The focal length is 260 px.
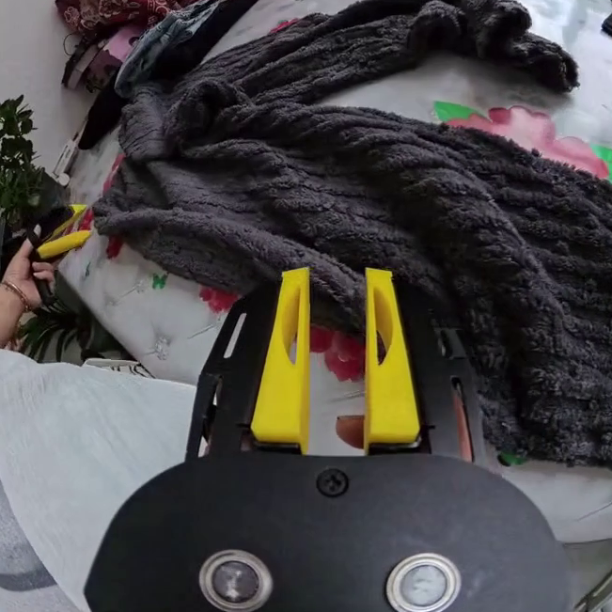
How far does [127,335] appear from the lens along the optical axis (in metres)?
0.374

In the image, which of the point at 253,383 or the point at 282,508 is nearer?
the point at 282,508

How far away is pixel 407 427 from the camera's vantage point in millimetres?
61

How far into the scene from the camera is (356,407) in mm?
215

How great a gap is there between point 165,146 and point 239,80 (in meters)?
0.150

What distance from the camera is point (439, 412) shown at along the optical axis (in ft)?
0.204

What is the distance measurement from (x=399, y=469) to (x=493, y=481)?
22 mm

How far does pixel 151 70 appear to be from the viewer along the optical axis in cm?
40.4

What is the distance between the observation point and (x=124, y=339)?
37.8 cm

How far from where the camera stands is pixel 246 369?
0.259 ft

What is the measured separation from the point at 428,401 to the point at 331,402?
170mm

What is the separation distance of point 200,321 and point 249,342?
24.1 cm

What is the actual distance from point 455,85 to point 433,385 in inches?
12.97

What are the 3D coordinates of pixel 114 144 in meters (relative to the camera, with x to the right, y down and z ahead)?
(-0.571, -0.447, 0.560)

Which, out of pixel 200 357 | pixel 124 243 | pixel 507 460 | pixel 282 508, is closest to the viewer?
pixel 282 508

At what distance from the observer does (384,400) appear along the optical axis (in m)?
0.068

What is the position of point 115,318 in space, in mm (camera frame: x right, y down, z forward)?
(-335, 28, 398)

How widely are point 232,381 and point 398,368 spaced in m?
0.049

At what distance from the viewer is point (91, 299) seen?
1.508 ft

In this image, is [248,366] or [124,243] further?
[124,243]

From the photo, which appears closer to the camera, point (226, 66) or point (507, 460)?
point (507, 460)

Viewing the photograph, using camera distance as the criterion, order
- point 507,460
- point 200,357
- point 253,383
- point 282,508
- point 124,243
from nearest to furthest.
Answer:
point 282,508, point 253,383, point 507,460, point 200,357, point 124,243

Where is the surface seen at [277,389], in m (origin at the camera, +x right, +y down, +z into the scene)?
(-0.008, 0.024, 0.073)
